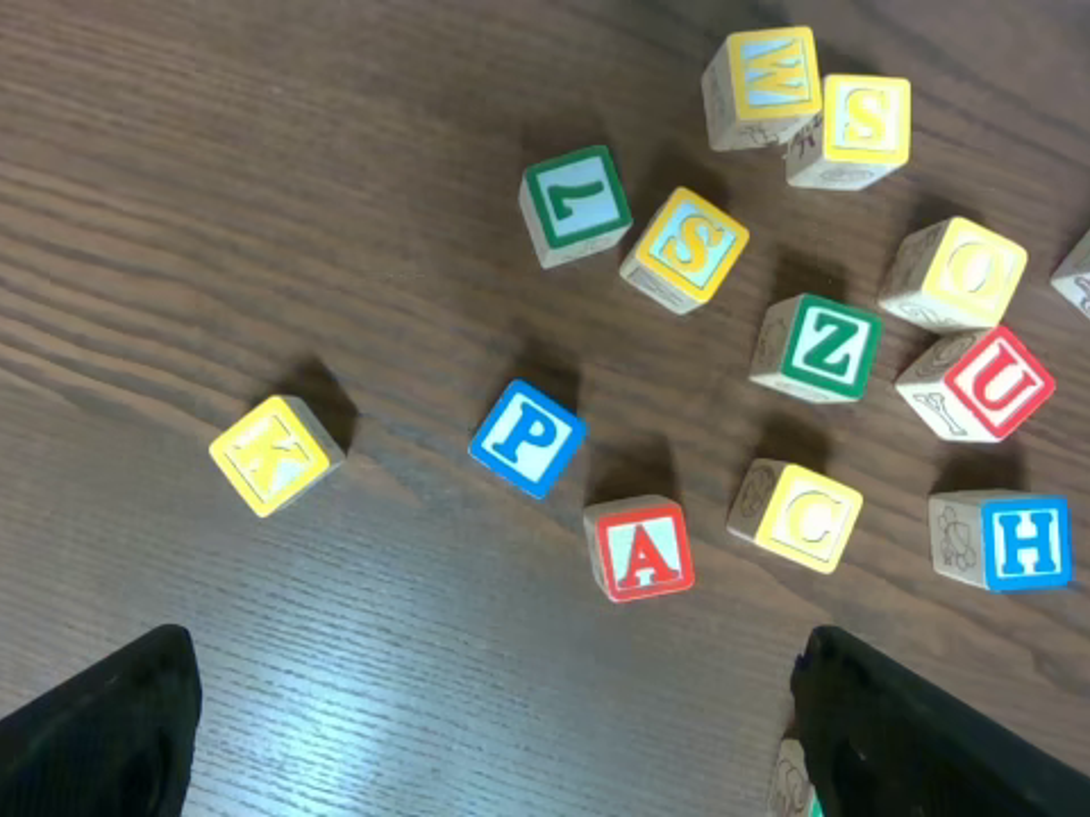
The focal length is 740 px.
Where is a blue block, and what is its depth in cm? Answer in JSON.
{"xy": [1023, 523], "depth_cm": 24.9}
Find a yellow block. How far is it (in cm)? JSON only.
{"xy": [271, 457], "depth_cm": 24.3}
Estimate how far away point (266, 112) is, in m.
0.276
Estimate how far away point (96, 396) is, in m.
0.273
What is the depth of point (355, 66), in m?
0.277
